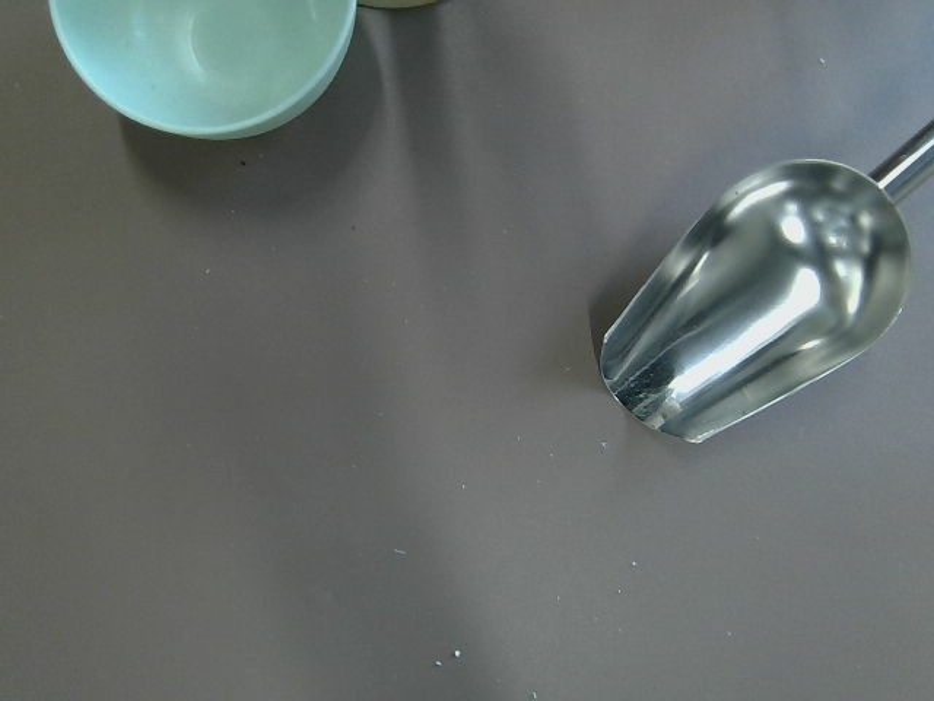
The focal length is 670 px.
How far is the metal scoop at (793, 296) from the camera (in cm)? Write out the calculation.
Actual size ≈ 9.6 cm
Edges: (731, 187), (835, 369)
Apparent size = √((835 − 731)² + (369 − 187)²) = 210 px
Depth = focal length × actual size ÷ apparent size = 670 × 9.6 ÷ 210 = 30.6 cm
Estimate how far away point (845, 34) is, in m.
0.34
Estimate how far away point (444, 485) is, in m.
0.35
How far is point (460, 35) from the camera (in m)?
0.34
